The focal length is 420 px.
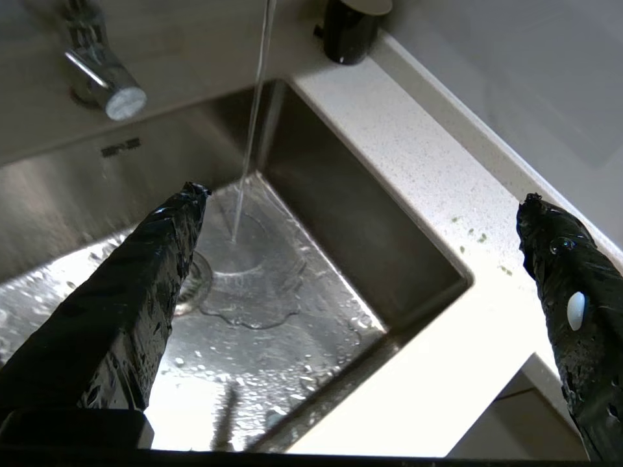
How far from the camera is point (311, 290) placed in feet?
2.35

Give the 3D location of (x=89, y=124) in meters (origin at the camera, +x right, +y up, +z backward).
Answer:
(-0.264, 0.130, -0.514)

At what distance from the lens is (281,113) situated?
68.0 centimetres

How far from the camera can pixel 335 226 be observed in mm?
696

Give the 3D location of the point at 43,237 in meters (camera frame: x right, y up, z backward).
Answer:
(-0.353, -0.006, -0.566)

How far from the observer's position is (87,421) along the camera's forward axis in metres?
0.07

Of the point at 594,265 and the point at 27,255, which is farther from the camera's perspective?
the point at 27,255

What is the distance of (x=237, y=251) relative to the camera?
0.72 metres

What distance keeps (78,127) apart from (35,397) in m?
0.51

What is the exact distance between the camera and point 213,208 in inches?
29.42

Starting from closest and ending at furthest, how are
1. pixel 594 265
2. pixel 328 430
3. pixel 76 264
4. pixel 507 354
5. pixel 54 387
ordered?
pixel 54 387 → pixel 594 265 → pixel 328 430 → pixel 507 354 → pixel 76 264

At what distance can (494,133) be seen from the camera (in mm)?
627

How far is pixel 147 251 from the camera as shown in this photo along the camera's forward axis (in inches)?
4.43

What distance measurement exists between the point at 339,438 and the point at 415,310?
11.05 inches

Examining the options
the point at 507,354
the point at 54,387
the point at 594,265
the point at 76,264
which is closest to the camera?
the point at 54,387

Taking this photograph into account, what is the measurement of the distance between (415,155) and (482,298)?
23.1cm

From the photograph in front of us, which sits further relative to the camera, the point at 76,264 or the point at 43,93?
the point at 76,264

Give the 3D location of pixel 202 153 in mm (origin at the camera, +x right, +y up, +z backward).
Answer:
(-166, 122, -655)

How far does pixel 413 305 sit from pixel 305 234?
232mm

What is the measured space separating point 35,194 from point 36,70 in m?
0.14

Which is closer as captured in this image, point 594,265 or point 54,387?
point 54,387

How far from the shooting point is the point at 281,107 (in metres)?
0.67

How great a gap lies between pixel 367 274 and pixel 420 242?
129mm
